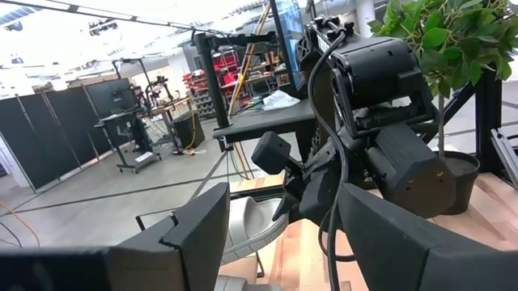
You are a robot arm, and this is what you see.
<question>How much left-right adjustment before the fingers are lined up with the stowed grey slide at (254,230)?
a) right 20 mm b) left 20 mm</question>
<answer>b) left 20 mm</answer>
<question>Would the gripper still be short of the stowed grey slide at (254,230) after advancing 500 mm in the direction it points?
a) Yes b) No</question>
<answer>b) No</answer>
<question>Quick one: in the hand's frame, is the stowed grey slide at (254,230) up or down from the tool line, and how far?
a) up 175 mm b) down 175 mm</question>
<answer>b) down 175 mm</answer>
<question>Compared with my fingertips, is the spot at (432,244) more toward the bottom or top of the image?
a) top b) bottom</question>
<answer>b) bottom</answer>
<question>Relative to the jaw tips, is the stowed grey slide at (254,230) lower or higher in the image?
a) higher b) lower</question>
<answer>b) lower</answer>
